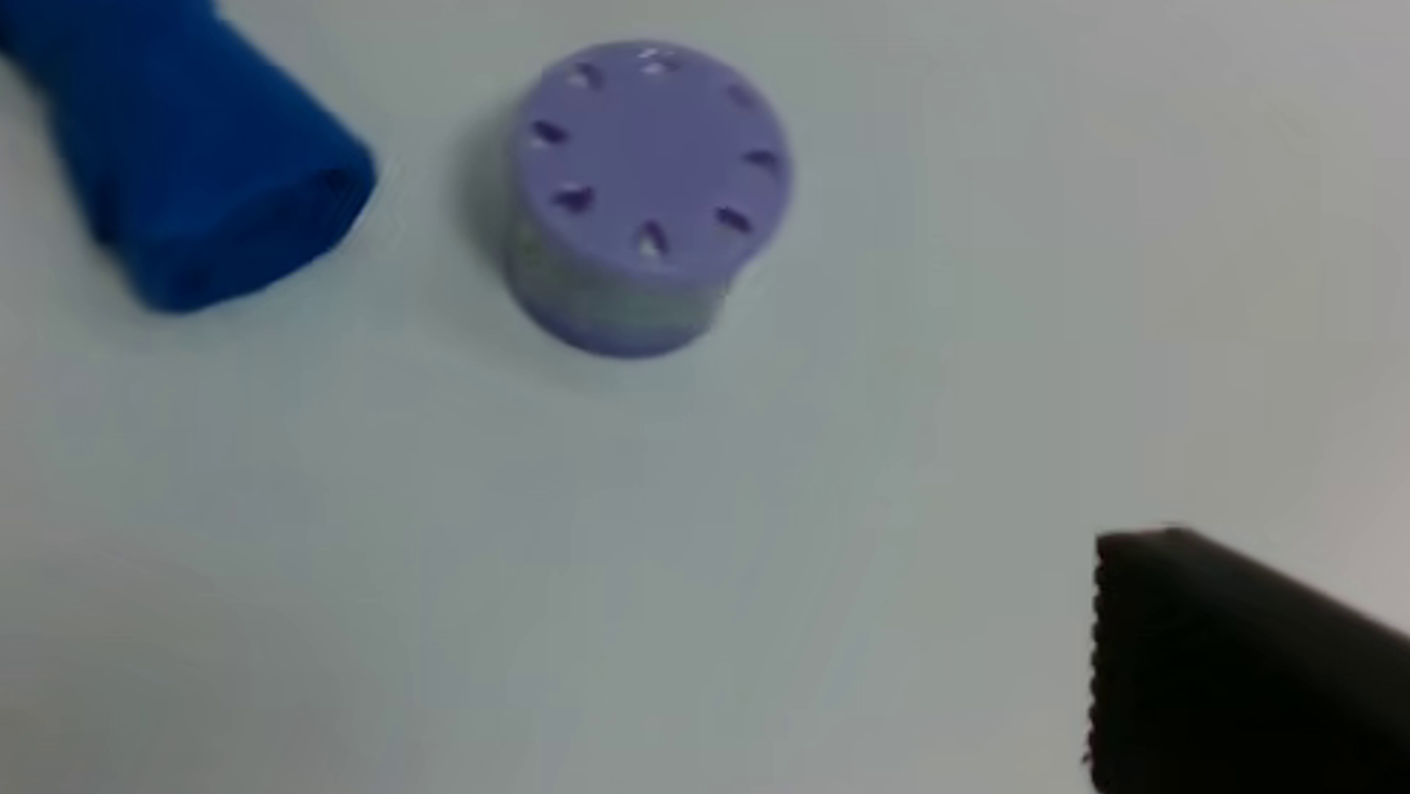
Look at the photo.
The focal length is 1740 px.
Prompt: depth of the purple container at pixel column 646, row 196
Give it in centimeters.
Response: 42.1 cm

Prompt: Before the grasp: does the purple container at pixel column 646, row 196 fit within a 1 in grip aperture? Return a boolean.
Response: false

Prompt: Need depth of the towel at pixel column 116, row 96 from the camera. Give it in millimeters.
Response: 427 mm

